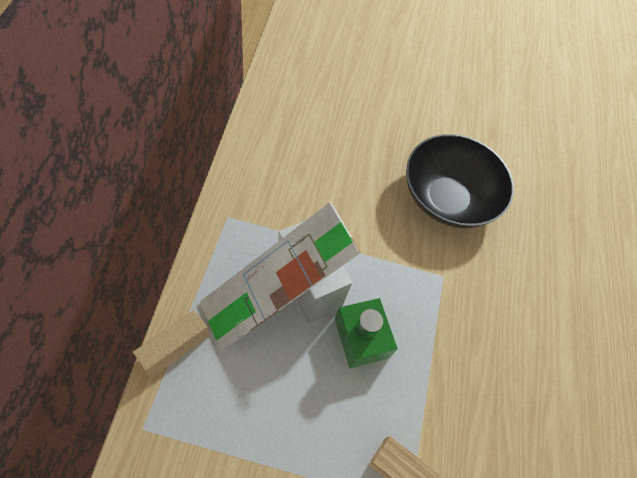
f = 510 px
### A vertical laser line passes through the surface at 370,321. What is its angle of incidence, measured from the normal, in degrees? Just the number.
0

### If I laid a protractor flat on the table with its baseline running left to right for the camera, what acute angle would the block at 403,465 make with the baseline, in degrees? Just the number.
36

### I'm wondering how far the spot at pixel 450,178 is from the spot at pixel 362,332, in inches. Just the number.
13.2

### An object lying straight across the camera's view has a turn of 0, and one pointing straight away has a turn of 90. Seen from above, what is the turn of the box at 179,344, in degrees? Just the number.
40

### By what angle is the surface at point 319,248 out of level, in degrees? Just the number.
38

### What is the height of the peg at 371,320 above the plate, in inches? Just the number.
1.5

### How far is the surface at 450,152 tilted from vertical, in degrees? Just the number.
38

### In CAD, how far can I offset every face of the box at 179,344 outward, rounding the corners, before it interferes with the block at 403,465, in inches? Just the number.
10.0

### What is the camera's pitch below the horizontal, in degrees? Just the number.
61

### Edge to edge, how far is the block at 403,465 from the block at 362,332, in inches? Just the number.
3.7

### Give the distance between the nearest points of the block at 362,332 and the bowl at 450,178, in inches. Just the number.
6.1

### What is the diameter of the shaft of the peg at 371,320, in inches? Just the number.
1.1

